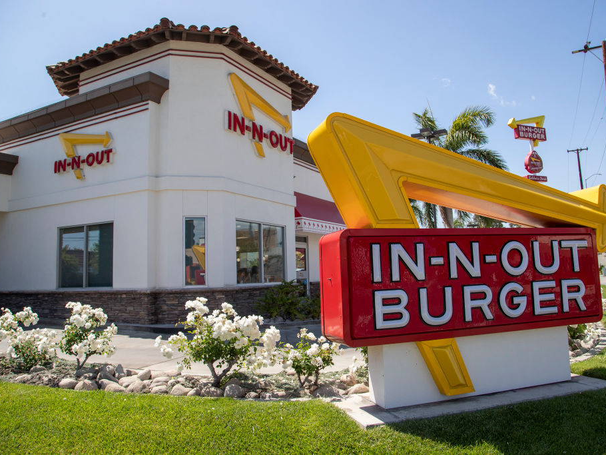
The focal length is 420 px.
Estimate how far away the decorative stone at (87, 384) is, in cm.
538.3
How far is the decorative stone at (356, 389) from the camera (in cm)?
535.5
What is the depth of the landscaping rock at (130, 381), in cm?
563.7
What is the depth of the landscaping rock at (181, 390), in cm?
517.2
